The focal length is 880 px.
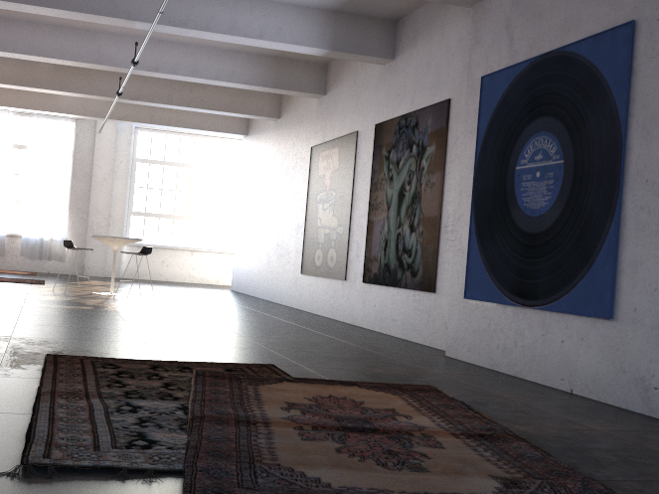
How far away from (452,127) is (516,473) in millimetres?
6279

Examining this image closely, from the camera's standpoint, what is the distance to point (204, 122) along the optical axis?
19.2 metres

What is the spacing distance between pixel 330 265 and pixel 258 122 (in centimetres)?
637

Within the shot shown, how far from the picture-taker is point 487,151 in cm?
818

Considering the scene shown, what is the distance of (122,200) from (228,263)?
10.2ft

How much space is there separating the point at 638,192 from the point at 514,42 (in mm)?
2374

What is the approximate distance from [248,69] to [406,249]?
483cm

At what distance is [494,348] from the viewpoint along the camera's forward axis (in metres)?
7.78

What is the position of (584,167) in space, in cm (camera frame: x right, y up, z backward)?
(192, 60, -668)

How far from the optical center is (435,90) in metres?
9.98

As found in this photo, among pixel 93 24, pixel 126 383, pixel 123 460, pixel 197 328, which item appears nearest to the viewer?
pixel 123 460

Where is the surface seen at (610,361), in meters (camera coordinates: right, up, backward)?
(1.96, -0.80, -6.21)

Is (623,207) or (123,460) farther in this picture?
(623,207)

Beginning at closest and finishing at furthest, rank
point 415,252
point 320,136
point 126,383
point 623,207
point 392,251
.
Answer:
point 126,383 < point 623,207 < point 415,252 < point 392,251 < point 320,136

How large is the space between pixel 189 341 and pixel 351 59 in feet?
16.5

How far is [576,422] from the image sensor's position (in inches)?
207

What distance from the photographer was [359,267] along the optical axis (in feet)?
39.1

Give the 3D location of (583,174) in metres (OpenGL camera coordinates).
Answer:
(1.91, 0.55, -6.68)

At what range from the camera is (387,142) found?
11.3 meters

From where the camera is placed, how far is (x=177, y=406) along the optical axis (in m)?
4.46

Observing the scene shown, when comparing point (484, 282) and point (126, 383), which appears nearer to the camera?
point (126, 383)

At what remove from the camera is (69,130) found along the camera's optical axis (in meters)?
21.0
